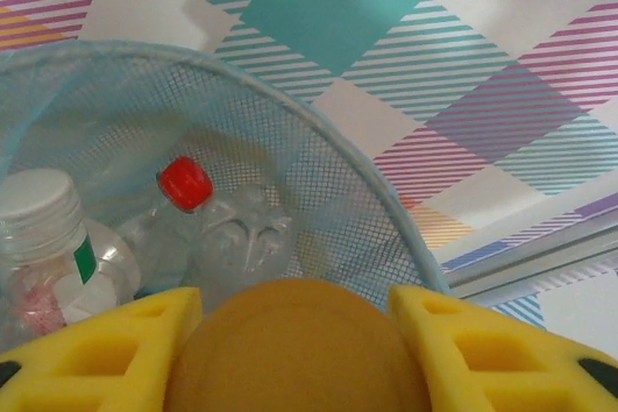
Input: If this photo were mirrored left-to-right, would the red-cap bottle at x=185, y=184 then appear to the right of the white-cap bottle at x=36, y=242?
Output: no
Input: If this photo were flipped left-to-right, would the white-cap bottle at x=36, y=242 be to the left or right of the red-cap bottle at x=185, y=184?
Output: right
